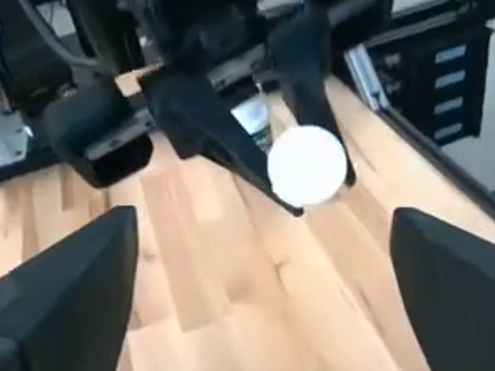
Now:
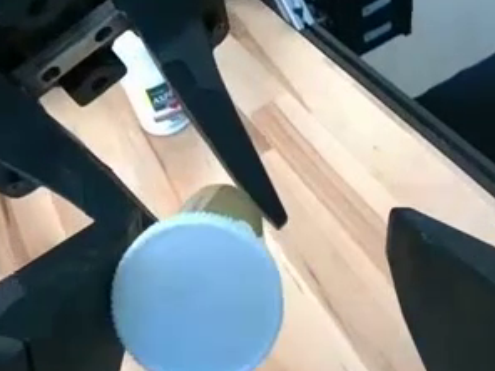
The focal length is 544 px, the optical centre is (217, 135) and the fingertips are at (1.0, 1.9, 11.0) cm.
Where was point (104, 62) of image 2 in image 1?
[249, 84]
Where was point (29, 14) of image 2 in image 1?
[220, 45]
